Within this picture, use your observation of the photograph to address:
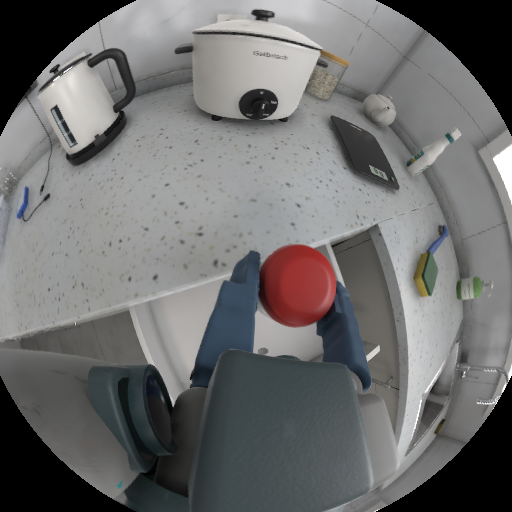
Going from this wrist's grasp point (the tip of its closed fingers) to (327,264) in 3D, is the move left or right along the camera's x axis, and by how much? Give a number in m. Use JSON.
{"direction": "right", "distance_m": 0.053}

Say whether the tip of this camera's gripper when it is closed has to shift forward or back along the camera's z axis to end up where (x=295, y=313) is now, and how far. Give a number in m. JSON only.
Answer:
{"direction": "back", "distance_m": 0.046}

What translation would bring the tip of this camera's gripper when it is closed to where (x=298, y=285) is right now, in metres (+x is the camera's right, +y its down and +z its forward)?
(0.028, 0.008, -0.043)

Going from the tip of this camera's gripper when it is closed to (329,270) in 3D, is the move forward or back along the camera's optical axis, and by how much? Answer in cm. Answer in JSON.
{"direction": "back", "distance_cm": 3.5}

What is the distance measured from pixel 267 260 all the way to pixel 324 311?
0.055 meters

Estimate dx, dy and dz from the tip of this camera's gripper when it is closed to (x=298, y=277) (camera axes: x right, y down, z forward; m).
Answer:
(0.028, 0.003, -0.041)

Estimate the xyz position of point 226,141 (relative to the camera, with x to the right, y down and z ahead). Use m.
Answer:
(-0.051, -0.199, 0.247)

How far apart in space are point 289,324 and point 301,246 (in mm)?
55

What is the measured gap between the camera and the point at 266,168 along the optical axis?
0.245m

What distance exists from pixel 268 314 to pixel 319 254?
0.184ft

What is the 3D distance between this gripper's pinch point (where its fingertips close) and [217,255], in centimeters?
7.1

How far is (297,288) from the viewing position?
107 mm

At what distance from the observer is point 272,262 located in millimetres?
112

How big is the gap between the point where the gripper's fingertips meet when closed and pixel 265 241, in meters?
0.074

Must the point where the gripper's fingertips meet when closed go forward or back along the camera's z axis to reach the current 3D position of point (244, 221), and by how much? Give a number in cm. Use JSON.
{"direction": "forward", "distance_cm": 6.8}

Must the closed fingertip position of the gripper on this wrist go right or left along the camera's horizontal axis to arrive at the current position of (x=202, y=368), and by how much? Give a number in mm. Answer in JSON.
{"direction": "left", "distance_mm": 18}

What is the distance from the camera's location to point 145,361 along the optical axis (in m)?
0.784

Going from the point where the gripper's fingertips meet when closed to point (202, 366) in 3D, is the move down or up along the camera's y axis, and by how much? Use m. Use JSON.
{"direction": "down", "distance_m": 0.026}

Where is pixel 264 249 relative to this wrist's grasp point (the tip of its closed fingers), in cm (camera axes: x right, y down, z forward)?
(1.1, -1.9, 6.4)

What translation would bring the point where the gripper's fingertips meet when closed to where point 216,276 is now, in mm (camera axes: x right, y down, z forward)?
(-47, 13, 48)
